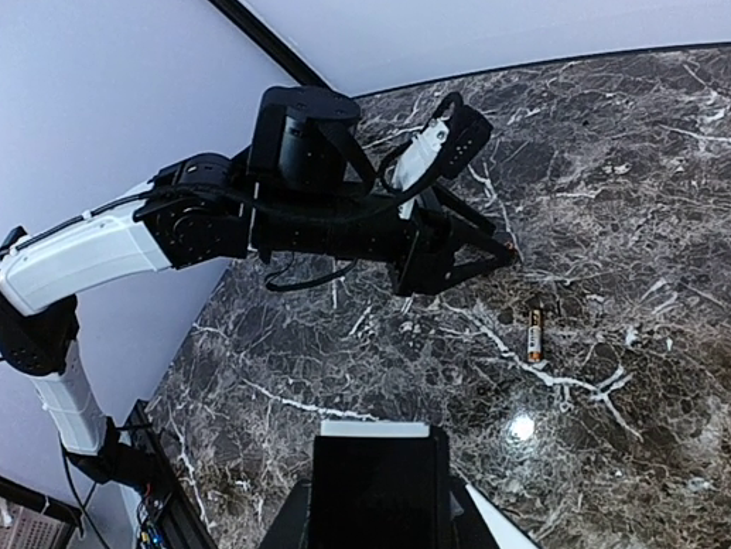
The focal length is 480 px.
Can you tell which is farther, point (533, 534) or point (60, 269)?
point (60, 269)

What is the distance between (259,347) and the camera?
0.647 meters

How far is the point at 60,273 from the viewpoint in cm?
35.7

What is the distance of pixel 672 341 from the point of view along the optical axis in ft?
0.950

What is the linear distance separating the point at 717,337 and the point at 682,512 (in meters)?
0.119

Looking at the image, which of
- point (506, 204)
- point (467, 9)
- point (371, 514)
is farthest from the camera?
point (467, 9)

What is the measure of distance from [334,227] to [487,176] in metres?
0.237

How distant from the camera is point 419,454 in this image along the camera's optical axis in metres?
0.076

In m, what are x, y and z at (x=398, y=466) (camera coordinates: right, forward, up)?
(0.005, 0.075, -0.031)

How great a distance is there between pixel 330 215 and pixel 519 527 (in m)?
0.262

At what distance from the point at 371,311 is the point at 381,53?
0.479 meters

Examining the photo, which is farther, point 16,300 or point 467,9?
point 467,9

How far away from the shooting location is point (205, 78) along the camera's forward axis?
2.748 ft

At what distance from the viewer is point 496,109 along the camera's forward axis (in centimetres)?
56.5

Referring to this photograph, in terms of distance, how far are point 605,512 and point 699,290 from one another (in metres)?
0.168

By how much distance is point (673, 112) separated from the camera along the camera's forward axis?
0.375m

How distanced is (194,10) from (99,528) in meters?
0.976

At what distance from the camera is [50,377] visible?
449 millimetres

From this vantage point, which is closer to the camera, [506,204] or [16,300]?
[16,300]

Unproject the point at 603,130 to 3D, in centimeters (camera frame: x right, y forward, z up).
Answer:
(23.6, 42.7, 14.1)

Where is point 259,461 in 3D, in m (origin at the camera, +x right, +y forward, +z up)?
(-0.122, 0.520, -0.215)

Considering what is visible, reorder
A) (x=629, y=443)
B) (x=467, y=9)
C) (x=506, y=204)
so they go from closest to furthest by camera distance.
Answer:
1. (x=629, y=443)
2. (x=506, y=204)
3. (x=467, y=9)

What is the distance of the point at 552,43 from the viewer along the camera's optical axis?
21.44 inches
